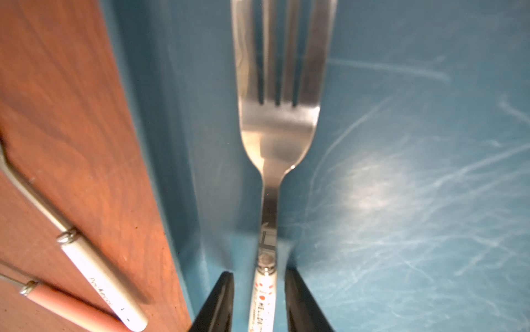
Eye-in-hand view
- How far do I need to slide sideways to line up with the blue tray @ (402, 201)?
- It comes to 4.8 centimetres right.
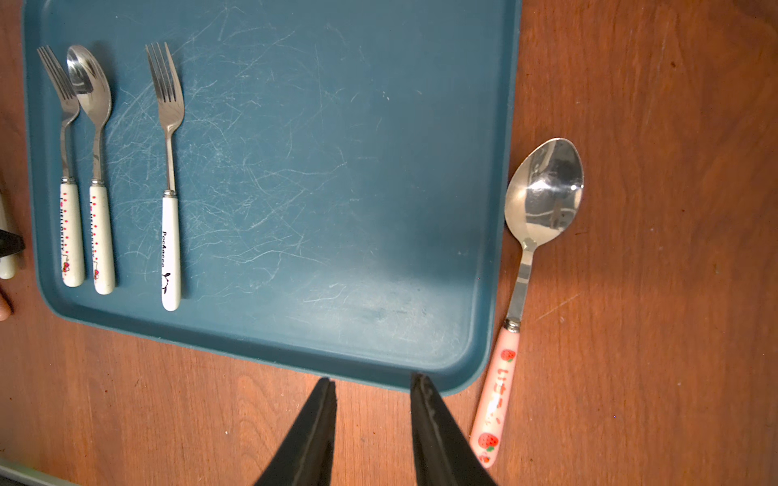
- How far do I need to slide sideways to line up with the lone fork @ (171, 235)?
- It comes to 15.2 centimetres left.
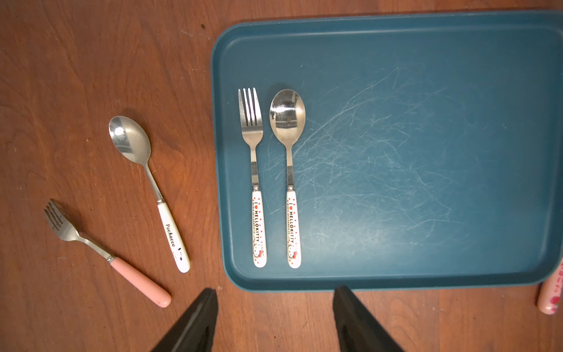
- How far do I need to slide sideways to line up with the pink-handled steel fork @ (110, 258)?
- It comes to 19.4 centimetres left.
